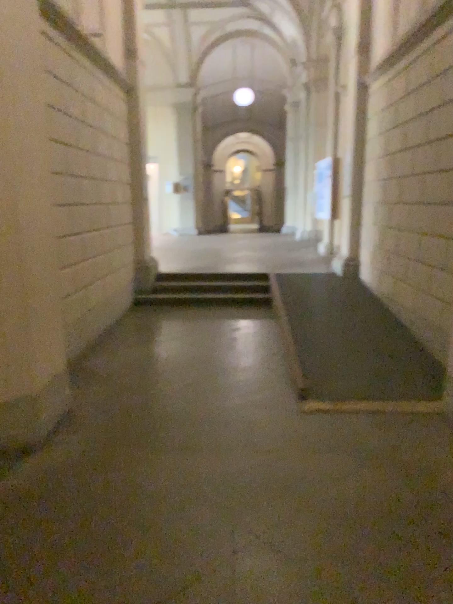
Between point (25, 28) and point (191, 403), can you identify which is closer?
point (25, 28)

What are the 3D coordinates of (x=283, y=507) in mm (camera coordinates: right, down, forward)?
(288, 1058, 2465)

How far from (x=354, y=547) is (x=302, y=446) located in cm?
94

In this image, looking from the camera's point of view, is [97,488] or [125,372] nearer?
[97,488]

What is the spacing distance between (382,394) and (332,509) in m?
1.57

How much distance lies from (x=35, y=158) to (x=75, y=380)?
1.91 m

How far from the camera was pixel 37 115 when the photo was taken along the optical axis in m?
3.36

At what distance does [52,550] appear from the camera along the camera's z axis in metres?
2.16

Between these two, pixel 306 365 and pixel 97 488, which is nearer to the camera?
pixel 97 488

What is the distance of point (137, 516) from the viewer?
239cm

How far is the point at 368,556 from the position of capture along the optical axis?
2.11 meters

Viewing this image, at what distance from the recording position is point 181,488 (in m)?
2.64

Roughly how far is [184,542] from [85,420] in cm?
152

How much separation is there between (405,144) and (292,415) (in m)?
3.02

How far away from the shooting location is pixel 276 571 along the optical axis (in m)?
2.03

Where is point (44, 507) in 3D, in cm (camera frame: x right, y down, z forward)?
(-90, 106, 246)

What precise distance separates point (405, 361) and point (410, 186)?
1676 millimetres

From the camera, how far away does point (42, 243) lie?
10.8ft

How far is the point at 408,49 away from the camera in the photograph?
191 inches

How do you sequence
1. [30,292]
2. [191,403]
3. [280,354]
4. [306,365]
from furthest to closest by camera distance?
[280,354]
[306,365]
[191,403]
[30,292]

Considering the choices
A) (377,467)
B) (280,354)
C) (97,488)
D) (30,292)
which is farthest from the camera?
(280,354)

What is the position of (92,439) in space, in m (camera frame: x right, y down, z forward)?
(-0.86, 0.93, 3.19)

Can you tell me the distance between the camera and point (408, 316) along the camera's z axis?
4.90 metres
